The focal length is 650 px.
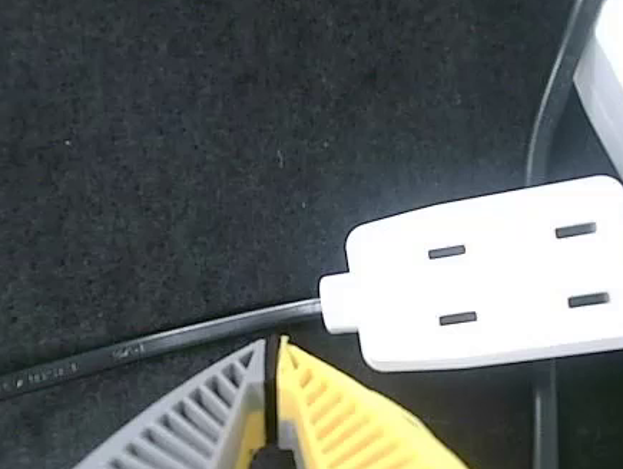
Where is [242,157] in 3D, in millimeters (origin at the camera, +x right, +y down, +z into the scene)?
(-15, -17, 140)

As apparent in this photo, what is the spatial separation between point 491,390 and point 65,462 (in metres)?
0.089

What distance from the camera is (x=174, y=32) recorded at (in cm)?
14.4

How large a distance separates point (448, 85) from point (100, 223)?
0.262 feet

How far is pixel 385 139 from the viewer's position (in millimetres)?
140

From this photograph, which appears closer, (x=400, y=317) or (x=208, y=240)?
(x=400, y=317)

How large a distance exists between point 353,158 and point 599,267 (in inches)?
2.12

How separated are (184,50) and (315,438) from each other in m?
0.088

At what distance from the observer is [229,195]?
5.48 inches

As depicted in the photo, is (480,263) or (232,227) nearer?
(480,263)

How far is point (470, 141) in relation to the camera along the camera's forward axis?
0.456 ft

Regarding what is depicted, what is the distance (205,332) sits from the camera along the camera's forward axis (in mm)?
135

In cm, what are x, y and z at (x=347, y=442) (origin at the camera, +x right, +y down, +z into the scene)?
(0.5, 3.2, 9.9)

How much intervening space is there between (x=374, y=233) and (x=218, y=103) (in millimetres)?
48

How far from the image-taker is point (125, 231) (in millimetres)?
139

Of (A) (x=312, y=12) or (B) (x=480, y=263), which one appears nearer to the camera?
(B) (x=480, y=263)

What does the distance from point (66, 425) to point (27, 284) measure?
31 mm

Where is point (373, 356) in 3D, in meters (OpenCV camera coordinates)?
(0.011, 0.022, 0.117)

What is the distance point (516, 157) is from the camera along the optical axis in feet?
0.454

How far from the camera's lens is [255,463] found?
13.1 cm

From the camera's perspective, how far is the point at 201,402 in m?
0.109
